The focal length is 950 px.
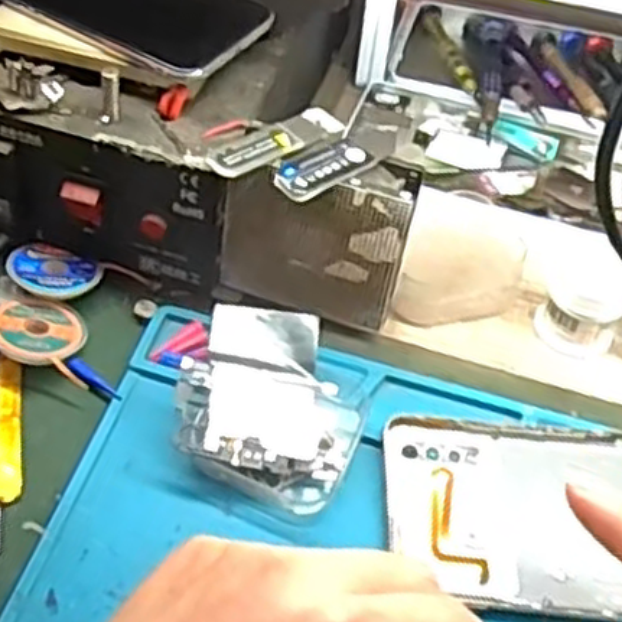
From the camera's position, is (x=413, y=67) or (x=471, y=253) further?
(x=413, y=67)

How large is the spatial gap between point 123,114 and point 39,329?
10.5 centimetres

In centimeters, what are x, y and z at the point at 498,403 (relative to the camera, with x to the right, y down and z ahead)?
(8.0, 3.8, 43.7)

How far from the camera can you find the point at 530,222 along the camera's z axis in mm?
487

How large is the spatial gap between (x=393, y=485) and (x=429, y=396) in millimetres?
51

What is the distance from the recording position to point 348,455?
40.0 cm

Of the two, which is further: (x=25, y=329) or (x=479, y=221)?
(x=479, y=221)

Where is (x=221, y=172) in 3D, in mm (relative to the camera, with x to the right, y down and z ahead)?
(-37, -57, 388)

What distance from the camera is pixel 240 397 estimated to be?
0.400m

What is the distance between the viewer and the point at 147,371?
427mm

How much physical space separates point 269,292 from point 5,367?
0.416ft

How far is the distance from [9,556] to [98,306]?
124 millimetres

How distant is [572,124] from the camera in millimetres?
568

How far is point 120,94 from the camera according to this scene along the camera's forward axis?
41.3 cm

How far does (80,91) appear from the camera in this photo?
16.81 inches

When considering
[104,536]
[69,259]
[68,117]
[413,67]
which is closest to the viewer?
[104,536]

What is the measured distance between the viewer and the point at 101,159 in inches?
16.09

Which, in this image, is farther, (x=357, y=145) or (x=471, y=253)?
(x=471, y=253)

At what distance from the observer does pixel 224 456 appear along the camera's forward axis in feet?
1.270

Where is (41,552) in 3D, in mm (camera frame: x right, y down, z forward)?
(-103, 91, 366)

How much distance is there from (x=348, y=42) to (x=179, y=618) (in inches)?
16.13

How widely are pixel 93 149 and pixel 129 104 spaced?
0.028m

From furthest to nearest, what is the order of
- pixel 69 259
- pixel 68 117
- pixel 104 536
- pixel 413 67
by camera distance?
1. pixel 413 67
2. pixel 69 259
3. pixel 68 117
4. pixel 104 536
